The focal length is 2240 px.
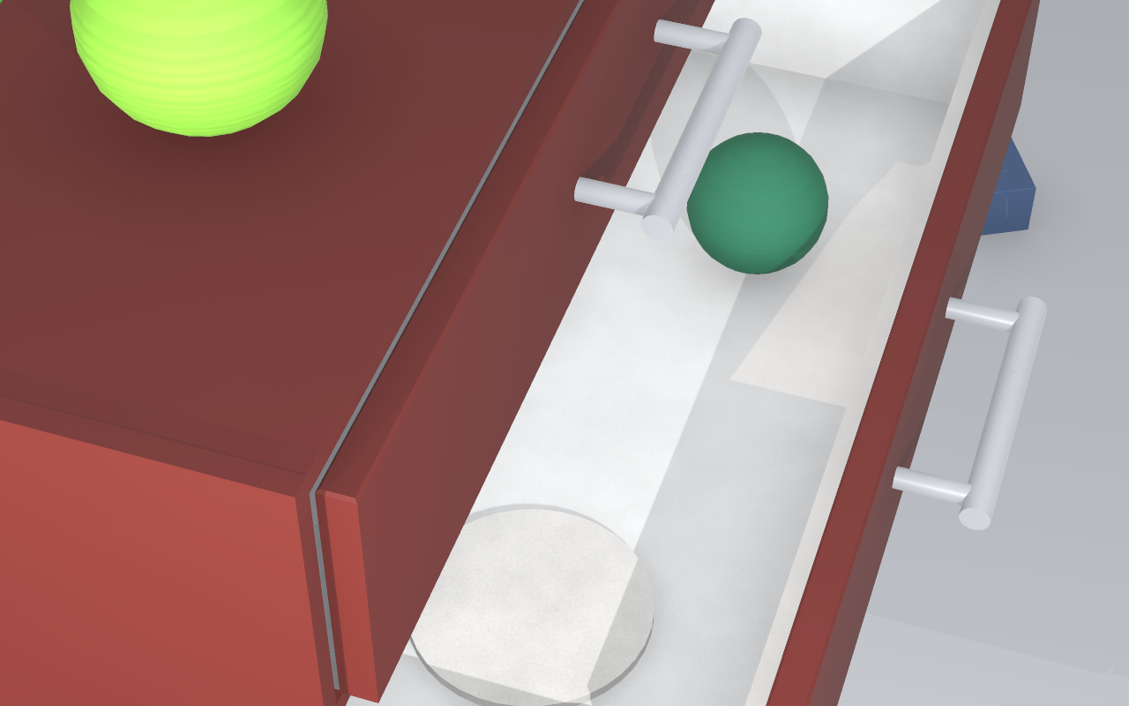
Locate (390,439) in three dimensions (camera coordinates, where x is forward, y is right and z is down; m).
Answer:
(0.597, -0.046, 0.023)

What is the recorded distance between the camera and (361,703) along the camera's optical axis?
766 millimetres

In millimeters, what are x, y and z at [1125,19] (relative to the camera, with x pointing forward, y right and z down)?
(1212, 303, -180)

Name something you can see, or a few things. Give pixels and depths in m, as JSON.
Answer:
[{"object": "ball", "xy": [758, 203], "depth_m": 0.873}]

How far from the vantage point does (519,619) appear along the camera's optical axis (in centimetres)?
78.6

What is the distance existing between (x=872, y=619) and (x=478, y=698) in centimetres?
22.9

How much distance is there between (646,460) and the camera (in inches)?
33.19

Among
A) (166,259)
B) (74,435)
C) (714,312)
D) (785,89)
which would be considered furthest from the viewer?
(785,89)

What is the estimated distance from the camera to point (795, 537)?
81.7cm

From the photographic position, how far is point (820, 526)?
0.727 meters

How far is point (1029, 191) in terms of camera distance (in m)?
1.077

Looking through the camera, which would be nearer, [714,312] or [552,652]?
[552,652]

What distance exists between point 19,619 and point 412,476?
0.128m

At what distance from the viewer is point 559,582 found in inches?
31.38

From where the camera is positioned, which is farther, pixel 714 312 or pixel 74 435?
pixel 714 312

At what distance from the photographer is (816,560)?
0.696 meters

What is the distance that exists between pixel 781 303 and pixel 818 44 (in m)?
0.148

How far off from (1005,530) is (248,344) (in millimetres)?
456
